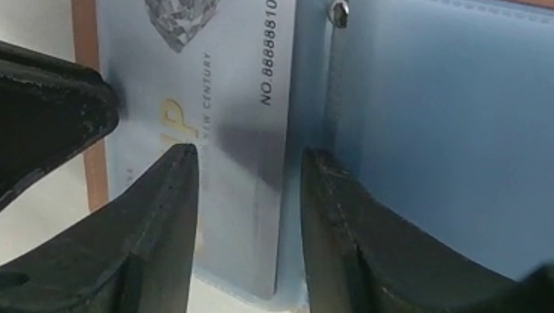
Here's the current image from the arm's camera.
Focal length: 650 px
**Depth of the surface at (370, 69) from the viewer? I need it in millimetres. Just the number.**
138

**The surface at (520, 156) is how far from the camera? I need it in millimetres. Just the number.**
129

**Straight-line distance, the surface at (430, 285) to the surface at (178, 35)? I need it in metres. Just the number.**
0.099

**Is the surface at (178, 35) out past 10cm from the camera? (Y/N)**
Y

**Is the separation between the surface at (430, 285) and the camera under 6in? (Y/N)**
Y

